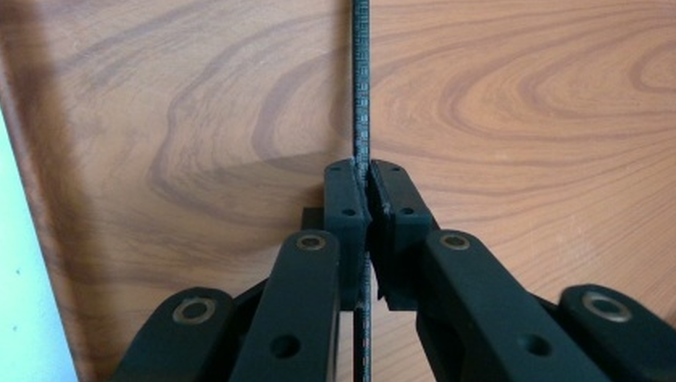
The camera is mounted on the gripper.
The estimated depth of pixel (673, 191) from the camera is 21.0 cm.
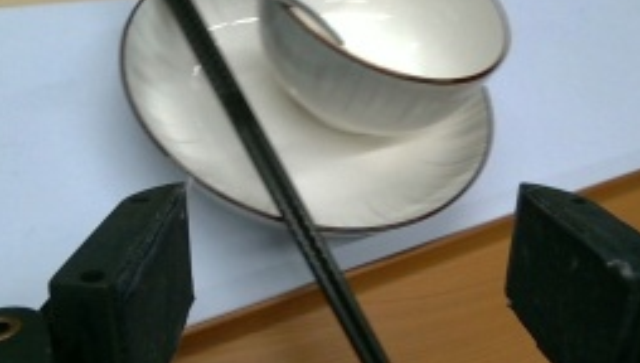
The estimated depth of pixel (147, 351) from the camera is 7.9 cm.
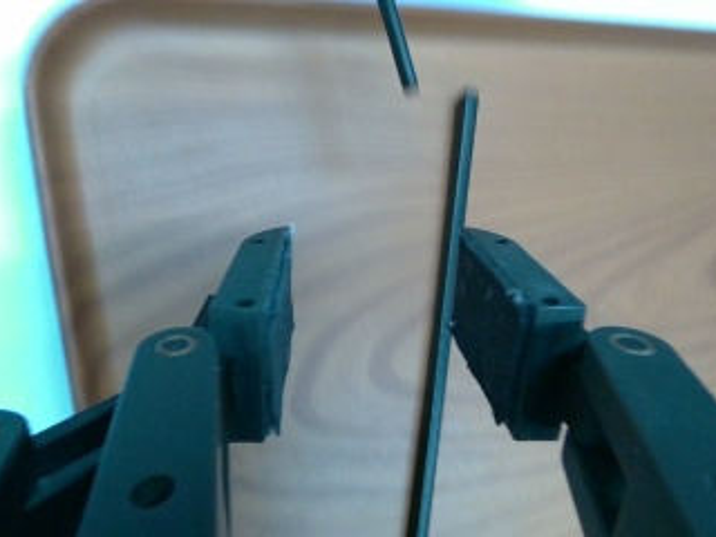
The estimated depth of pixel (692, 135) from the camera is 24.8 cm.
